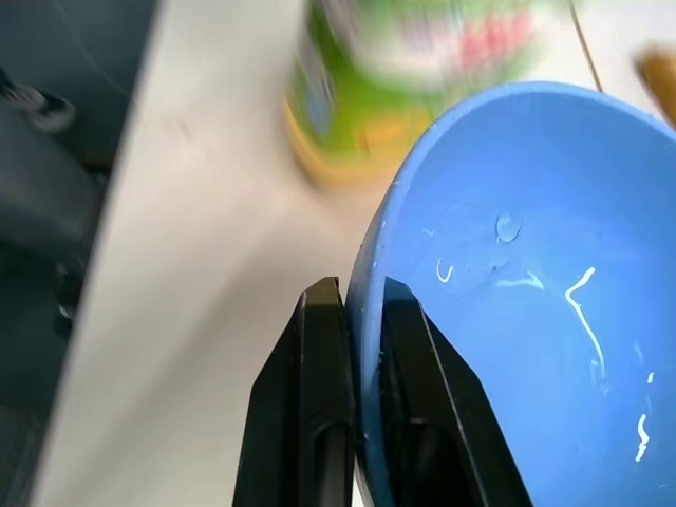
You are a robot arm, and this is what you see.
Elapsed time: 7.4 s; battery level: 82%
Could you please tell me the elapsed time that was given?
7.4 s
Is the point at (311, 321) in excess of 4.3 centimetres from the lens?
Yes.
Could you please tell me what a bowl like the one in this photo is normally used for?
It is normally used for holding or serving food.
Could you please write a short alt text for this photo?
A black gripper at the rim of a shiny blue bowl, with a blurry green and yellow container behind it on a pale surface.
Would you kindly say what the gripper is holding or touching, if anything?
The gripper's black fingers are on either side of the rim of a blue bowl.
